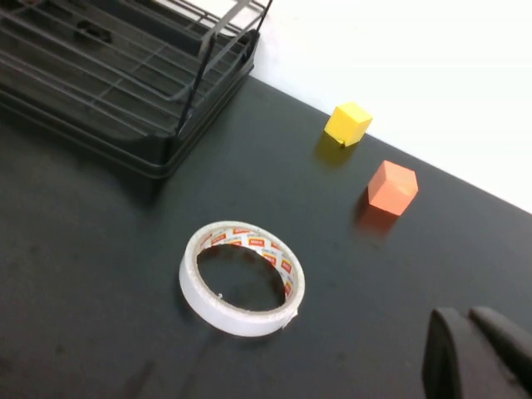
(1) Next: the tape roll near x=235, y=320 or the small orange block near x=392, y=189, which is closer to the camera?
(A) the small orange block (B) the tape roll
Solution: B
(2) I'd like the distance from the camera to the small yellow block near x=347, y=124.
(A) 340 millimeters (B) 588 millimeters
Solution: B
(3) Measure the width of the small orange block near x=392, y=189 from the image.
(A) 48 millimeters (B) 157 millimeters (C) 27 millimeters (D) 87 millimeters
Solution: A
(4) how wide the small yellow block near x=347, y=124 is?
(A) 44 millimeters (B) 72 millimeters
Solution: A
